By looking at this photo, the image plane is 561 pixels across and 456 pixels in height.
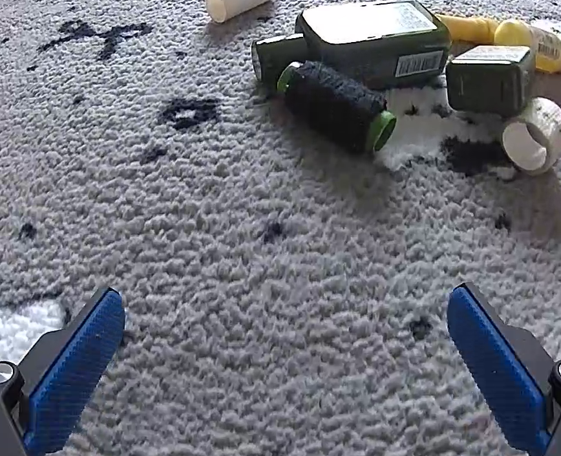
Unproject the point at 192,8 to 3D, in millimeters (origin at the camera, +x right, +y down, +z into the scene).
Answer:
(-62, -149, 240)

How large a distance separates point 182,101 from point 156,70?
3.5cm

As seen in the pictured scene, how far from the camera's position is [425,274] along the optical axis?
0.472ft

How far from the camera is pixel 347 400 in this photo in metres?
0.12

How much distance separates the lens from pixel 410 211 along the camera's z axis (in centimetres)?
15.9

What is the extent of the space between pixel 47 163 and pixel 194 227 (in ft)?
0.27

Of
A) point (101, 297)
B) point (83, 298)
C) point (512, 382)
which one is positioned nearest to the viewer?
point (512, 382)

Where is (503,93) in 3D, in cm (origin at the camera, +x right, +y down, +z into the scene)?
(10.8, -6.2, 16.2)

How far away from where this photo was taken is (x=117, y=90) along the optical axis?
0.19 m

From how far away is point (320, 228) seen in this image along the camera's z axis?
0.498 feet

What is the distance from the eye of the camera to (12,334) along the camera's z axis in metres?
0.12

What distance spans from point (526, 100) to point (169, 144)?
0.17 meters

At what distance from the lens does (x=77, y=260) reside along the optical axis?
5.47 inches

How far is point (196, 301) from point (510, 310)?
0.12 metres

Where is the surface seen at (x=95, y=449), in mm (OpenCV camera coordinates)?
(-60, 74, 106)

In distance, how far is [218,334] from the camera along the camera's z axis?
129mm

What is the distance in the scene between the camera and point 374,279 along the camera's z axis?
14.1cm

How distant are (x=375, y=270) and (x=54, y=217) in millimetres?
130

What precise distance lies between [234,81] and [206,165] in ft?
0.20

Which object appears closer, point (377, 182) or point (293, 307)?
point (293, 307)

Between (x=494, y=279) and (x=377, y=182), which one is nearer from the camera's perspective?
(x=494, y=279)

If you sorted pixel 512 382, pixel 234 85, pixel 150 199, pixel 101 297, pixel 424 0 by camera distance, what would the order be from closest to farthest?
pixel 512 382
pixel 101 297
pixel 150 199
pixel 234 85
pixel 424 0
